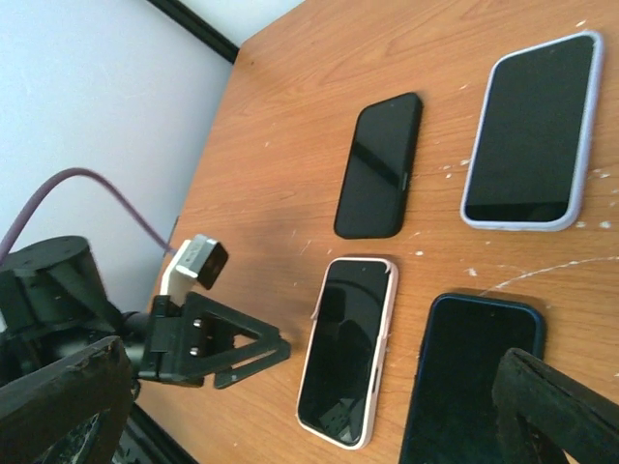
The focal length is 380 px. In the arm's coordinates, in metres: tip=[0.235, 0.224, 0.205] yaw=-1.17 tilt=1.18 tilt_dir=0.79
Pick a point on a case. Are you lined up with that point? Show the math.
Case: pixel (578, 176)
Going straight down, the gripper lands at: (547, 414)
Gap right in the image: about 0.062 m
Gap up in the image: about 0.131 m
Image right, in the arm's axes = (cos(yaw), sin(yaw)) = (cos(-1.17), sin(-1.17)) = (0.390, -0.921)
Image up, in the arm's axes = (-sin(yaw), cos(yaw)) = (0.921, 0.390)
Move = gap right * image right + gap up * image up = 0.062 * (0.390, -0.921) + 0.131 * (0.921, 0.390) = (0.145, -0.006) m
New position = tip + move = (0.235, 0.224) + (0.145, -0.006) = (0.380, 0.218) m
Distance to move = sqrt(0.145^2 + (-0.006)^2) = 0.145 m
Lined up (within 0.02 m)? 0.145 >= 0.02, so no
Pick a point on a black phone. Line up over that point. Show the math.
Black phone: pixel (377, 178)
Going straight down, the gripper lands at: (547, 414)
Gap right in the image: about -0.083 m
Gap up in the image: about 0.210 m
Image right, in the arm's axes = (cos(yaw), sin(yaw)) = (cos(-1.17), sin(-1.17)) = (0.390, -0.921)
Image up, in the arm's axes = (-sin(yaw), cos(yaw)) = (0.921, 0.390)
Move = gap right * image right + gap up * image up = -0.083 * (0.390, -0.921) + 0.210 * (0.921, 0.390) = (0.161, 0.158) m
New position = tip + move = (0.235, 0.224) + (0.161, 0.158) = (0.396, 0.382) m
Distance to move = sqrt(0.161^2 + 0.158^2) = 0.226 m
Lined up to begin with (within 0.02 m)? 0.226 >= 0.02, so no
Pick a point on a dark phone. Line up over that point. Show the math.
Dark phone: pixel (340, 358)
Going straight down, the gripper lands at: (547, 414)
Gap right in the image: about -0.141 m
Gap up in the image: about 0.052 m
Image right, in the arm's axes = (cos(yaw), sin(yaw)) = (cos(-1.17), sin(-1.17)) = (0.390, -0.921)
Image up, in the arm's axes = (-sin(yaw), cos(yaw)) = (0.921, 0.390)
Move = gap right * image right + gap up * image up = -0.141 * (0.390, -0.921) + 0.052 * (0.921, 0.390) = (-0.007, 0.150) m
New position = tip + move = (0.235, 0.224) + (-0.007, 0.150) = (0.228, 0.374) m
Distance to move = sqrt((-0.007)^2 + 0.150^2) = 0.150 m
Lined up to begin with (within 0.02 m)? 0.150 >= 0.02, so no
